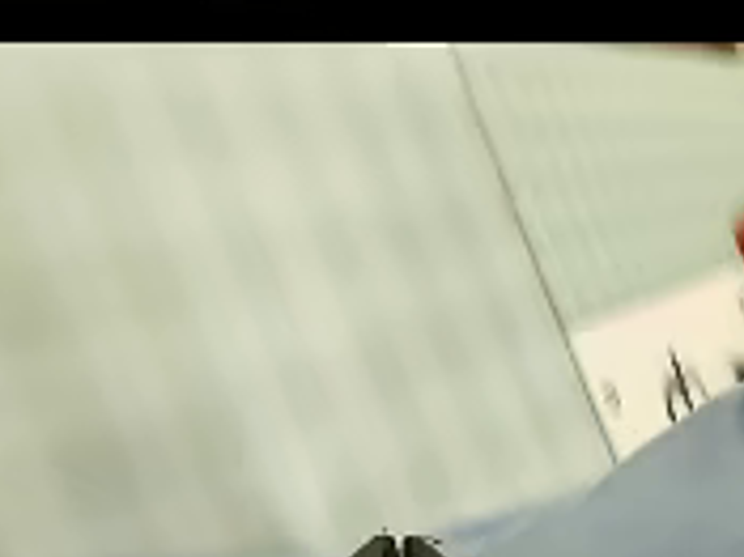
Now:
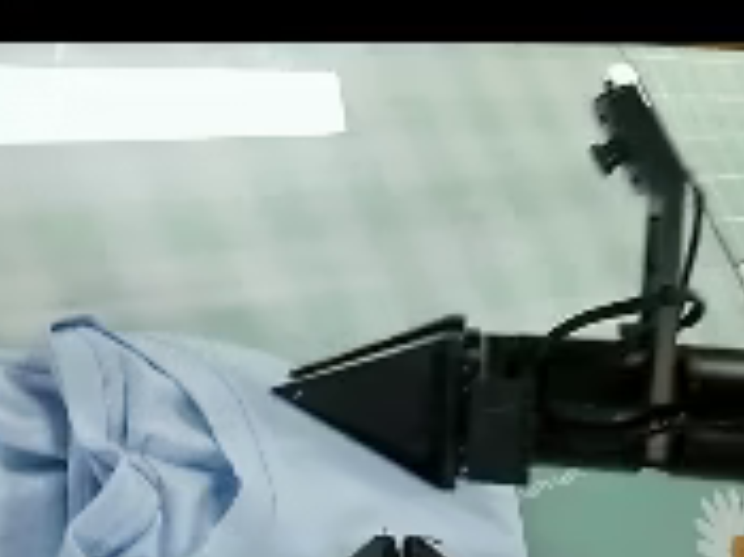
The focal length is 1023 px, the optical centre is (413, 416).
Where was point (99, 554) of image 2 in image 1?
out of view
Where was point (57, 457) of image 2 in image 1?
out of view
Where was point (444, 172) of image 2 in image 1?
[229, 201]
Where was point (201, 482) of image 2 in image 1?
out of view
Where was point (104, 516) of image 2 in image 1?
out of view
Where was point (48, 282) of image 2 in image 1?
out of view
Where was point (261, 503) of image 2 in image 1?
out of view
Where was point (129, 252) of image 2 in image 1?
out of view
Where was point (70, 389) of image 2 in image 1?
out of view
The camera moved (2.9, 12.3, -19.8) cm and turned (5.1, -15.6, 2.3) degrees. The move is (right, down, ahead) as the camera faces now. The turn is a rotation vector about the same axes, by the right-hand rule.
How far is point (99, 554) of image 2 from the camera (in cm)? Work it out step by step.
In image 1: out of view, so can't triangulate
Depth: about 52.8 cm
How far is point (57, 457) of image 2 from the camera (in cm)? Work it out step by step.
In image 1: out of view, so can't triangulate
Depth: about 53.8 cm
